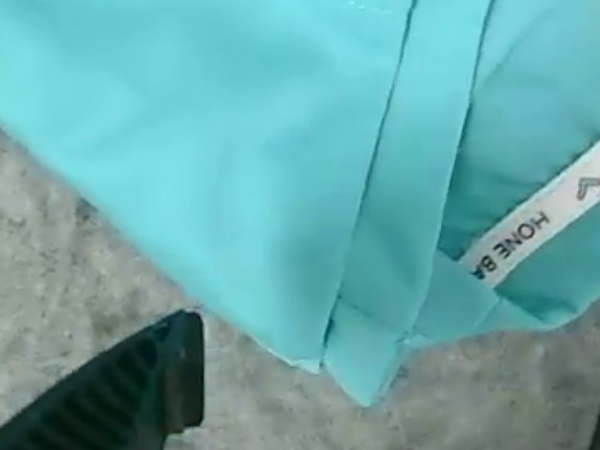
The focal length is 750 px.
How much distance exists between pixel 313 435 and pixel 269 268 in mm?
66

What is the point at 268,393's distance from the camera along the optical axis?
203mm

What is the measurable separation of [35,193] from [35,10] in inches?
1.67

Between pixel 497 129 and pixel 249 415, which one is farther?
pixel 249 415

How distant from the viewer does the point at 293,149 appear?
0.542 ft

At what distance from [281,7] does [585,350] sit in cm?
12.3

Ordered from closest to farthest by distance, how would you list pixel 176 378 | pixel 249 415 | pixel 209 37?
pixel 176 378 → pixel 209 37 → pixel 249 415

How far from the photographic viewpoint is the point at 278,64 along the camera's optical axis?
166 mm

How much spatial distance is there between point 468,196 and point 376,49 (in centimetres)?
4.0

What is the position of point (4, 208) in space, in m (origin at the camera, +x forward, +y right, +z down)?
(0.176, -0.070, -0.004)

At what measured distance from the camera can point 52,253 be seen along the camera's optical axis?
181mm

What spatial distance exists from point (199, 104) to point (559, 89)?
0.08 m

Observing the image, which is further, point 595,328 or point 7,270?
point 595,328

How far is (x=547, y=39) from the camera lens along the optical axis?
17.3 cm

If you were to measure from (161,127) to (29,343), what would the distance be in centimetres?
7.0

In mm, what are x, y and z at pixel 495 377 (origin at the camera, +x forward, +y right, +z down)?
(209, 53, 41)

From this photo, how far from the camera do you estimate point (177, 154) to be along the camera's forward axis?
0.538 ft

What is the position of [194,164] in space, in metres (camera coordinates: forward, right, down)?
(0.164, -0.023, -0.013)

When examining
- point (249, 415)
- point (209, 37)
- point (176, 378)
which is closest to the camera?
point (176, 378)

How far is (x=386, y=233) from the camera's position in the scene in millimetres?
169

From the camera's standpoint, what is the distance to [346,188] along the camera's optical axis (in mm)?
167

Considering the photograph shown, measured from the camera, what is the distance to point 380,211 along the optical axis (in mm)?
169

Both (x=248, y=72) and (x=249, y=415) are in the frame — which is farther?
(x=249, y=415)
